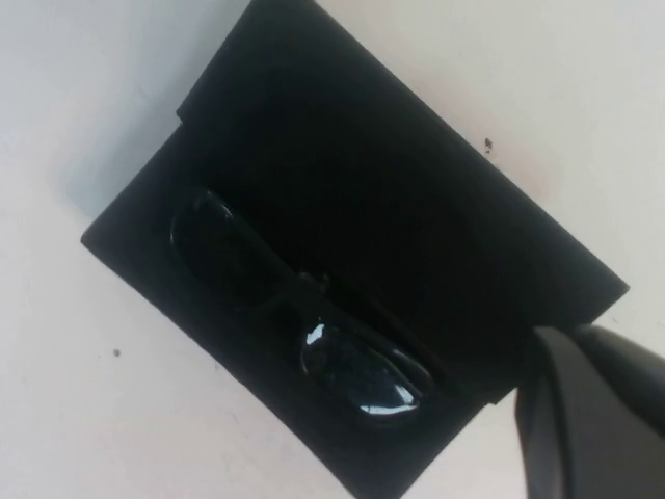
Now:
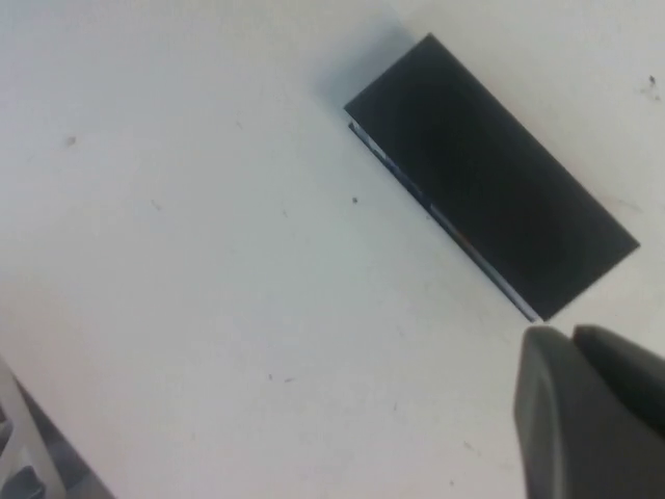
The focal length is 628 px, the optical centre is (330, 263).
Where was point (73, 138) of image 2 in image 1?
out of view
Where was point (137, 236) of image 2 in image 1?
out of view
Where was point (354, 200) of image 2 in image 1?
[116, 352]
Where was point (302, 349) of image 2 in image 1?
out of view
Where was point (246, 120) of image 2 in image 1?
out of view
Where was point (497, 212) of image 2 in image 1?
[286, 387]
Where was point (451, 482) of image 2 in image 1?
out of view
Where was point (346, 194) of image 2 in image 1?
[106, 349]
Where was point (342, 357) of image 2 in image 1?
out of view
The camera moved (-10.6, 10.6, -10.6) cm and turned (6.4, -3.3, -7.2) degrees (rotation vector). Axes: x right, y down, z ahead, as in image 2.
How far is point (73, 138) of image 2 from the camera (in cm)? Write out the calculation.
Match in image 1: out of view, so can't triangulate
Estimated depth ≈ 44.4 cm
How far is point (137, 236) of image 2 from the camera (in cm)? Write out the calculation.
Match in image 1: out of view, so can't triangulate
Estimated depth ≈ 42.7 cm
